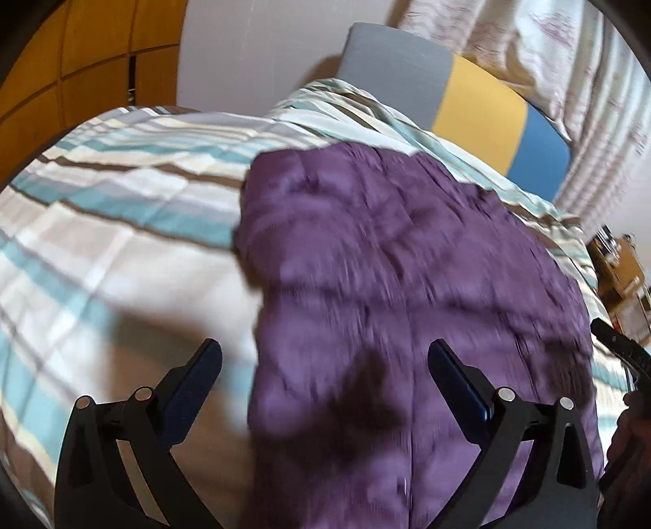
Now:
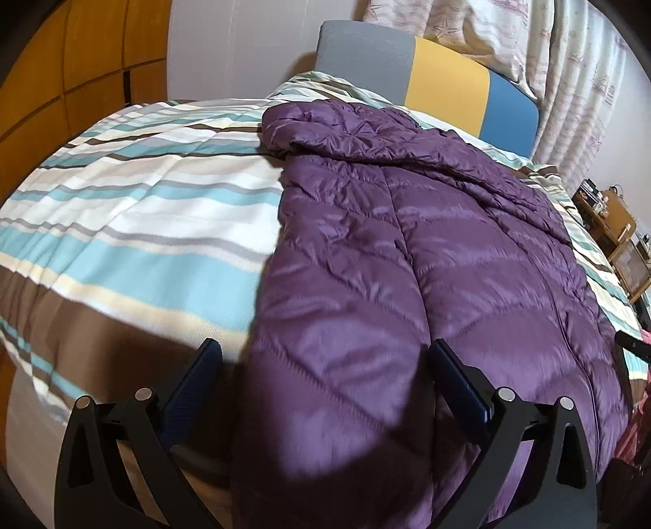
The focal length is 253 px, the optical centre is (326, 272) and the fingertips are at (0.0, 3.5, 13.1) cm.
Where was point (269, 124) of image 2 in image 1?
[251, 203]
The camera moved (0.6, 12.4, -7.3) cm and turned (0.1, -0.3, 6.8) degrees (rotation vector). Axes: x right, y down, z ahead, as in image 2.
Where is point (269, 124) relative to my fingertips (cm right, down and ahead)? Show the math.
In image 1: (251, 203)
Lens distortion: too large to triangulate
Depth by eye ≈ 25.3 cm
Right of the camera ≈ -6.7 cm
Down from the camera ≈ -17.4 cm
From the fingertips = (right, down, depth) - fingertips = (-6.7, -17.4, 25.3) - (0.0, 3.5, 13.1) = (-6.7, -20.9, 12.2) cm
Is that point where the fingertips would close? no
